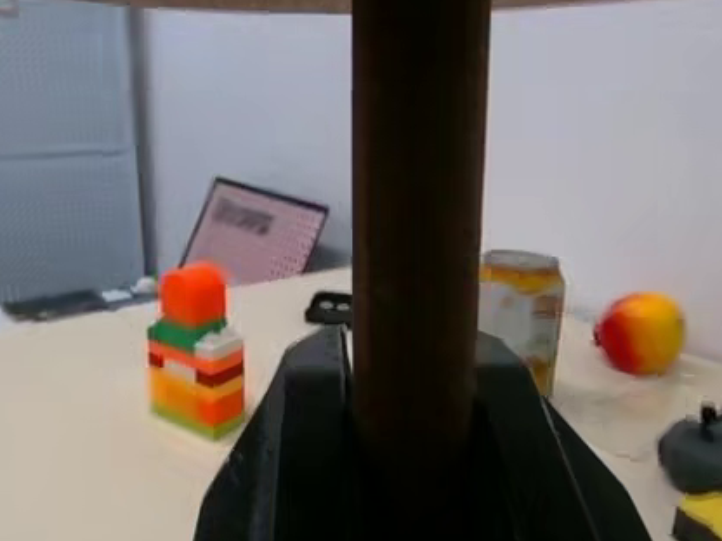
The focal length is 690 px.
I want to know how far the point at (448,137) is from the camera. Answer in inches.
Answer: Roughly 2.5 inches.
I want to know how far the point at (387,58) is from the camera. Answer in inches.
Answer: Roughly 2.5 inches.
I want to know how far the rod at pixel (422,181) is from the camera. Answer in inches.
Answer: Roughly 2.5 inches.
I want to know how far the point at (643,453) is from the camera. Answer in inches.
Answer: Roughly 18.4 inches.
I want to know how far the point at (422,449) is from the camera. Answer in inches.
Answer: Roughly 2.7 inches.
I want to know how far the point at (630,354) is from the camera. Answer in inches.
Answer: Roughly 22.7 inches.
